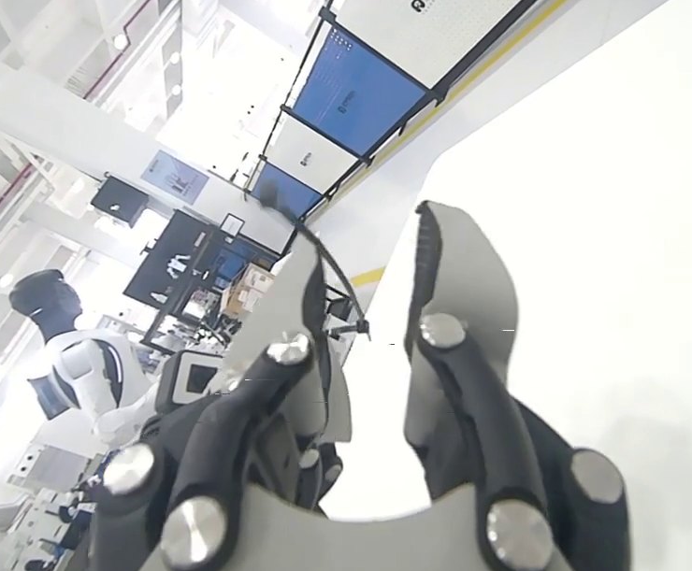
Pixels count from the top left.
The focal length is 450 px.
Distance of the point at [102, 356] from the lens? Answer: 1568 mm
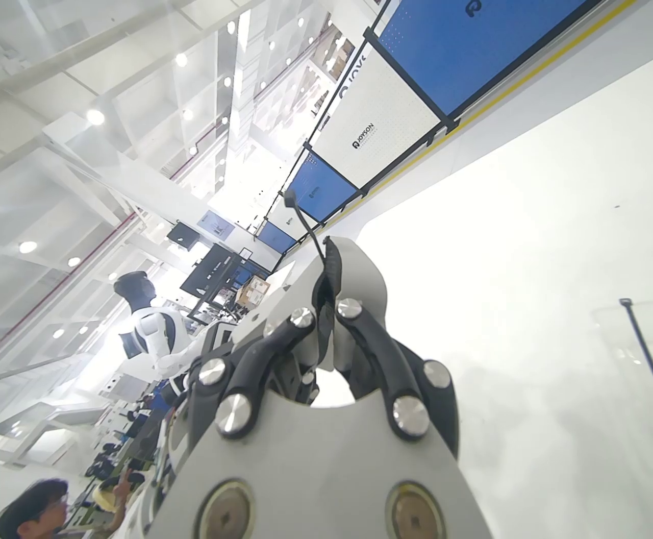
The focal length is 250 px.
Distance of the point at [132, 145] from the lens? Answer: 3810 mm
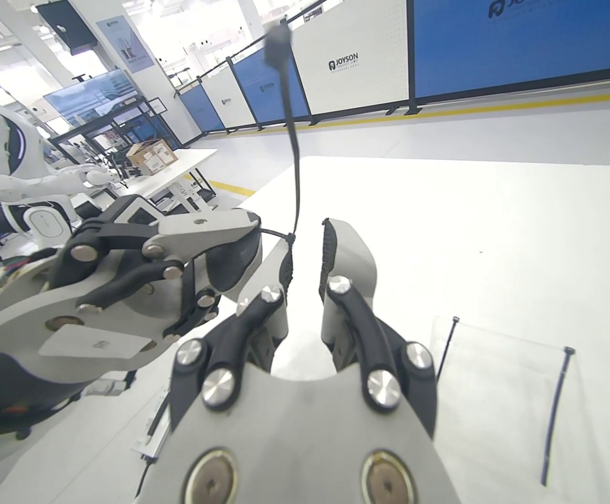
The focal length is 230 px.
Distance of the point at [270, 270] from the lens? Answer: 100 mm
